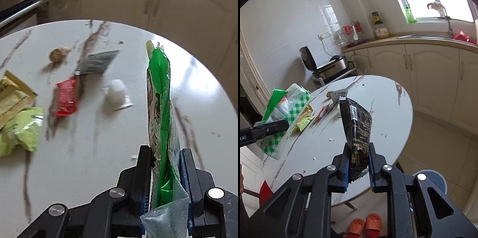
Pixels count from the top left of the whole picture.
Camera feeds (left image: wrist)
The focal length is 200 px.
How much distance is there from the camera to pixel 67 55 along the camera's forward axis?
46.6 cm

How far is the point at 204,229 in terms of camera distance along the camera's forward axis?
0.067 metres

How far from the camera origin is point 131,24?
1.060 m

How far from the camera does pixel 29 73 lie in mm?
424

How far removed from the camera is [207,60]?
1.011m

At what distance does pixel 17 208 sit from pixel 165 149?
0.253 meters

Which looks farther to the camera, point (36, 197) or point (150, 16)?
point (150, 16)

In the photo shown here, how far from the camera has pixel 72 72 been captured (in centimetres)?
43.1

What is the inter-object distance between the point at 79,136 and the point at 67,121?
0.119ft

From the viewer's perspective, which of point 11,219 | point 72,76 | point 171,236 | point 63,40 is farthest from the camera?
point 63,40

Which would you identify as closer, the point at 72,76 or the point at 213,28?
the point at 72,76

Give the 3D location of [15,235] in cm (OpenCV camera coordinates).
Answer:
(-14.5, 15.3, 22.9)

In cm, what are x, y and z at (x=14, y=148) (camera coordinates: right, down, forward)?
(-16.9, 4.9, 31.3)

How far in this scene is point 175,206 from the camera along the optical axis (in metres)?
0.076

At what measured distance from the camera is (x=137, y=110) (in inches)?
14.75

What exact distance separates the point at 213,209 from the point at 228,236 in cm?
1.9

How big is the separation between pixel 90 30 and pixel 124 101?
0.273 m

